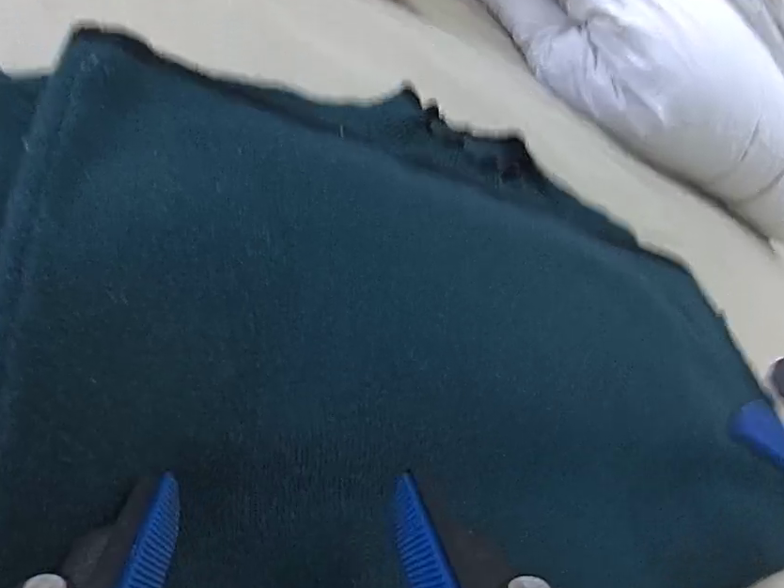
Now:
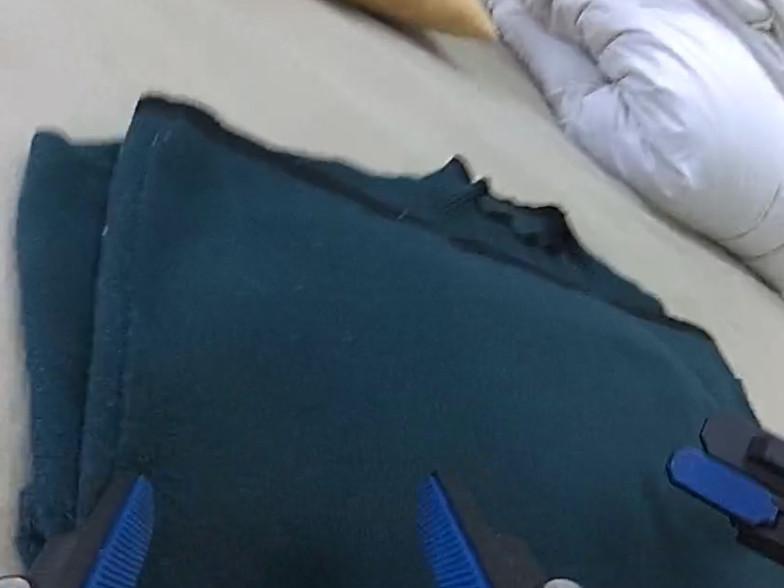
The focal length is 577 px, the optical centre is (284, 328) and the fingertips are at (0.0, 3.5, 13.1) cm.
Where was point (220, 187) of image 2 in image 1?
[150, 106]
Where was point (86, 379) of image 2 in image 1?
out of view
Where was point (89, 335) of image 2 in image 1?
out of view
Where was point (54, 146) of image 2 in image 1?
out of view
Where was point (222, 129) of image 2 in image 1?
[155, 55]
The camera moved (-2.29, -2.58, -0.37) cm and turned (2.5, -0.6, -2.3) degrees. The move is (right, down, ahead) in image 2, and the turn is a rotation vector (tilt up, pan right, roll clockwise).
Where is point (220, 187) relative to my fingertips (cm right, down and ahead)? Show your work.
In image 1: (150, 106)
Lens distortion: too large to triangulate
Depth by eye ≈ 20.2 cm
Right of the camera ≈ -2.3 cm
Down from the camera ≈ -5.1 cm
Offset = (right, down, depth) - fingertips = (-2.3, -5.1, 20.2) - (0.0, 3.5, 13.1) = (-2.3, -8.6, 7.1) cm
Would the fingertips close on that exact spot? no
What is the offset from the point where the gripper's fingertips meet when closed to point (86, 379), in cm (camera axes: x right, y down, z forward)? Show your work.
In image 1: out of view, so can't triangulate
Depth by eye ≈ 14.0 cm
Right of the camera ≈ -5.0 cm
Down from the camera ≈ 1.3 cm
Offset = (right, down, depth) - fingertips = (-5.0, 1.3, 14.0) - (0.0, 3.5, 13.1) = (-5.0, -2.2, 0.9) cm
Would the fingertips close on that exact spot? no
